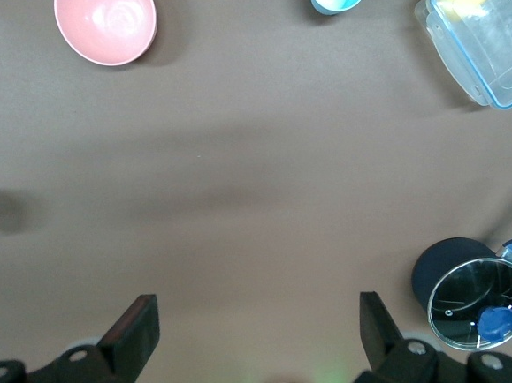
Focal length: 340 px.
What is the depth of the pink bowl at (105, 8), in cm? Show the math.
Physical span: about 13.4 cm
Opposite edges: (55, 12), (156, 12)
Span in pixels = 156 - 55 = 101 px
Distance from the camera = focal length * physical span / span in pixels = 340 * 13.4 / 101 = 45.1 cm
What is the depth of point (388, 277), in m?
0.624
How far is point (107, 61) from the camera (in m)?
0.488
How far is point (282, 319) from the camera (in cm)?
64.3
